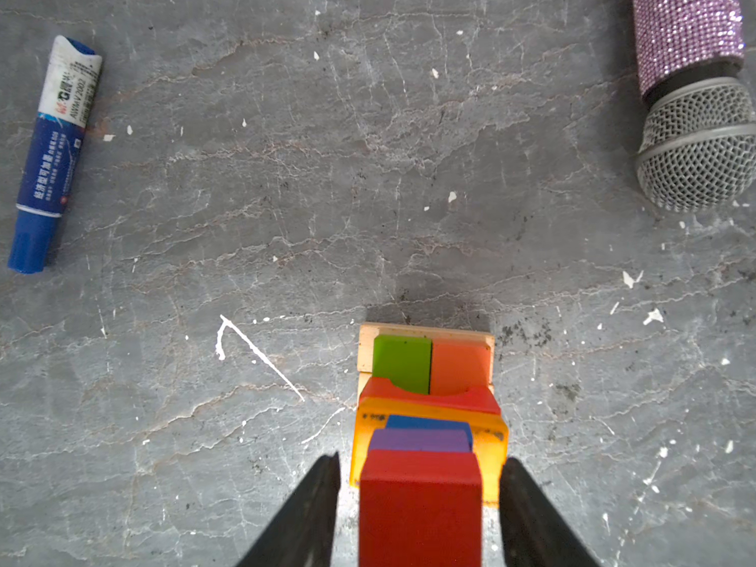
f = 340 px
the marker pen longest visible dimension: 13 centimetres.
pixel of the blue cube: column 427, row 421
